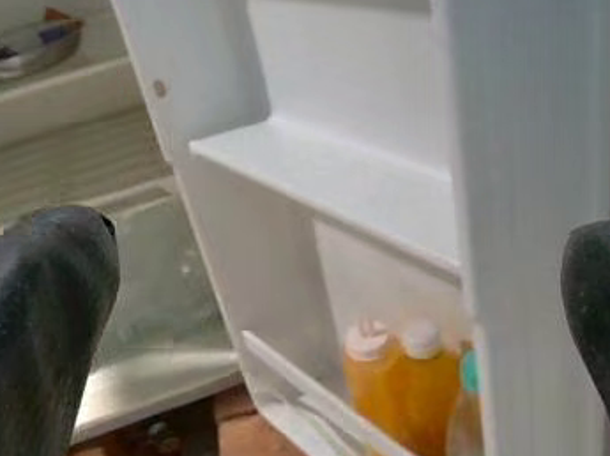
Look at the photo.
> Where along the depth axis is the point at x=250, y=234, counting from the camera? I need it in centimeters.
66.3 centimeters
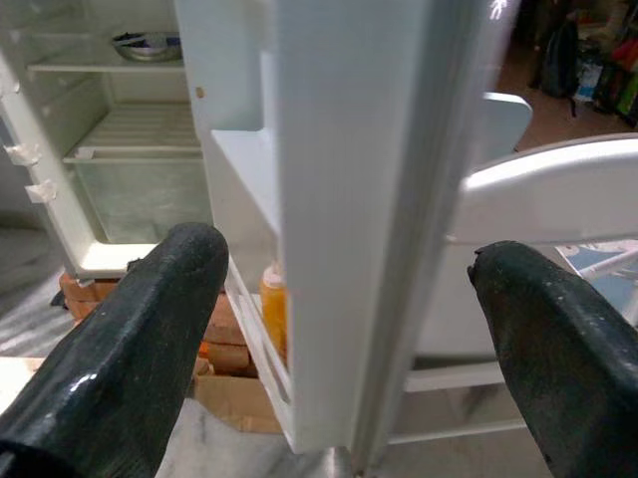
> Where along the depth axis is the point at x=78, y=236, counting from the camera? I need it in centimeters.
85.3 centimeters
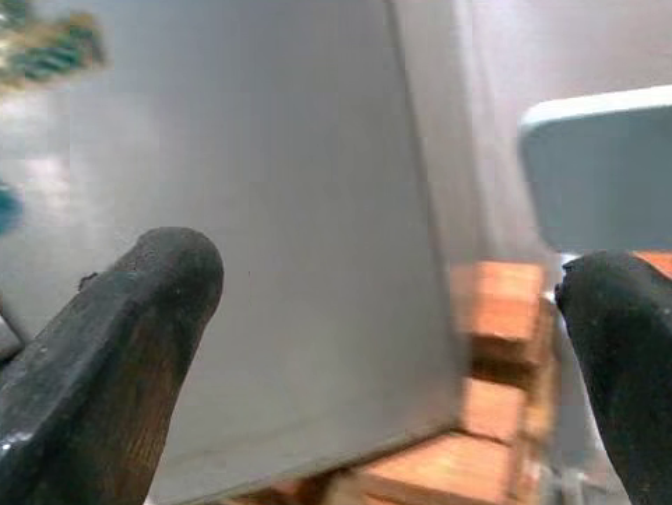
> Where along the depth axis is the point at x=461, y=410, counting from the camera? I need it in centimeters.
80.2 centimeters
